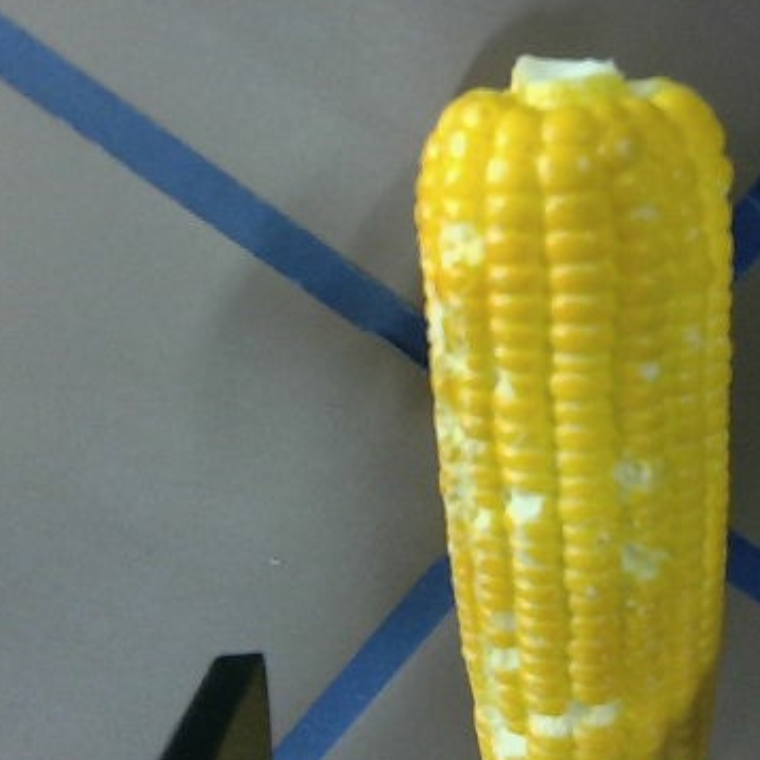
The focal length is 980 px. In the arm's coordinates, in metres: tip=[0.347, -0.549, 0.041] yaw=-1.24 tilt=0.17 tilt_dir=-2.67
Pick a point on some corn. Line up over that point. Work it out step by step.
Corn: at (574, 230)
Spot straight below the gripper: (559, 671)
Error right in the picture ≈ 0.002 m
Error up in the picture ≈ 0.074 m
Picture right, in the arm's axes = (cos(yaw), sin(yaw)) = (cos(-1.24), sin(-1.24)) = (0.325, -0.946)
Picture up, in the arm's axes = (-sin(yaw), cos(yaw)) = (0.946, 0.325)
Move = error right × picture right + error up × picture up = 0.002 × (0.325, -0.946) + 0.074 × (0.946, 0.325) = (0.071, 0.022) m
Goal = tip + move = (0.347, -0.549) + (0.071, 0.022) = (0.418, -0.527) m
Length of the move = √(0.071² + 0.022²) = 0.074 m
Lined up before the move (within 0.02 m)? 0.074 ≥ 0.02, so no
